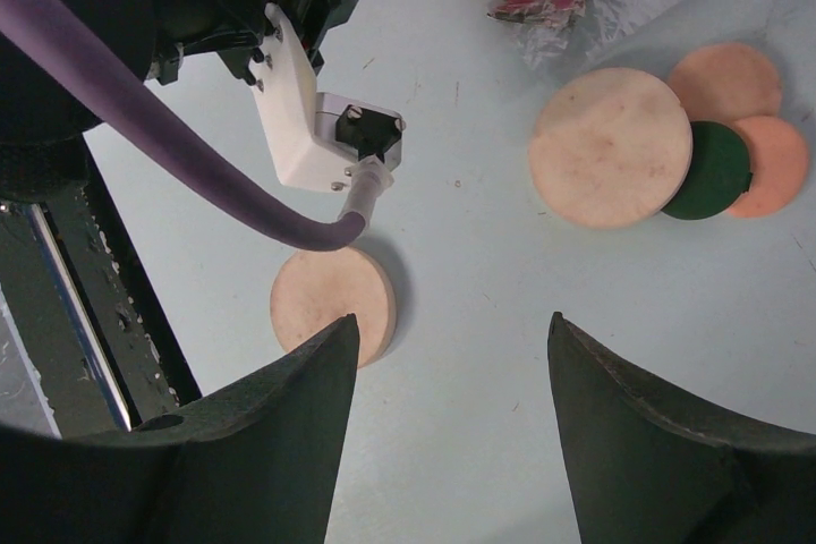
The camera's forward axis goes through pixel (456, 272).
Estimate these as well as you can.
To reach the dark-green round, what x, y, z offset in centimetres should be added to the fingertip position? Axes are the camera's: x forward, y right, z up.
(10.4, 13.4, 7.0)
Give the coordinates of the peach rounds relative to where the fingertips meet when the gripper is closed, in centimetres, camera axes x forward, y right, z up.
(11.0, 14.5, 12.0)
